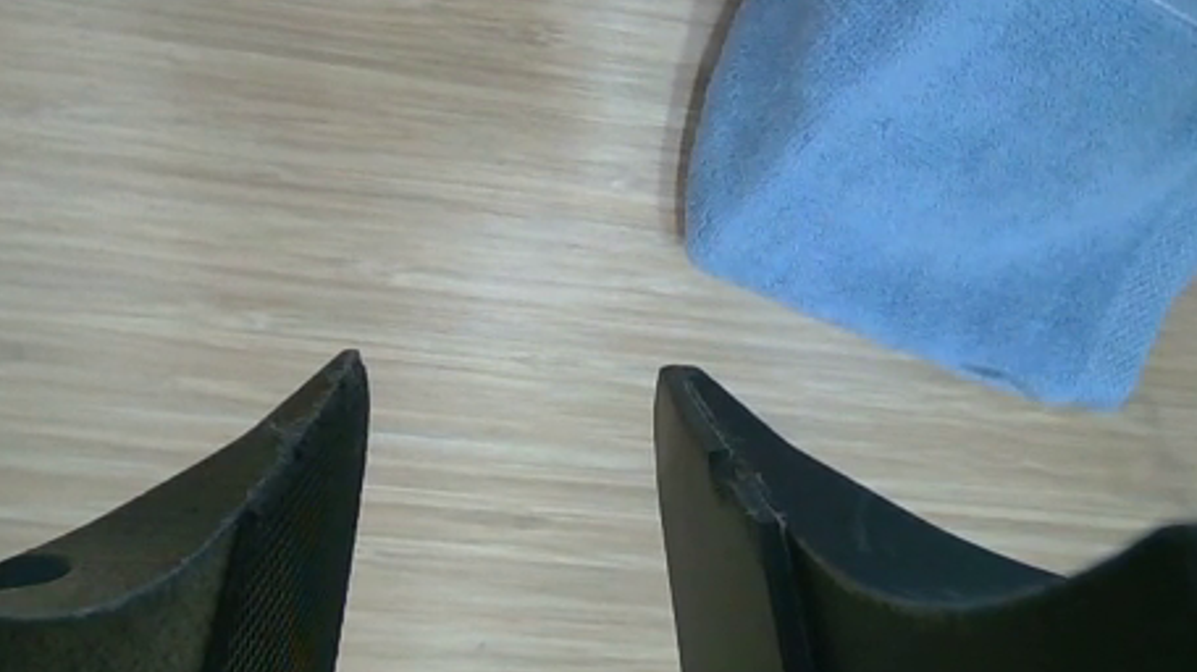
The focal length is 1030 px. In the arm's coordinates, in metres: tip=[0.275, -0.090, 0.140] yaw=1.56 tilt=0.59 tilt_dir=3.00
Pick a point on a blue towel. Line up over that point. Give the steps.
Blue towel: pixel (980, 143)
Spot straight below the gripper: (480, 189)
Gap right in the image ≈ 0.117 m
Gap up in the image ≈ 0.018 m
Image right, in the arm's axes = (cos(yaw), sin(yaw)) = (cos(1.56), sin(1.56)) = (0.011, 1.000)
Image up, in the arm's axes = (-sin(yaw), cos(yaw)) = (-1.000, 0.011)
Move = gap right × image right + gap up × image up = 0.117 × (0.011, 1.000) + 0.018 × (-1.000, 0.011) = (-0.017, 0.117) m
Goal = tip + move = (0.275, -0.090) + (-0.017, 0.117) = (0.258, 0.027) m
Distance to move = √((-0.017)² + 0.117²) = 0.118 m
Lined up before the move (within 0.02 m)? 0.118 ≥ 0.02, so no
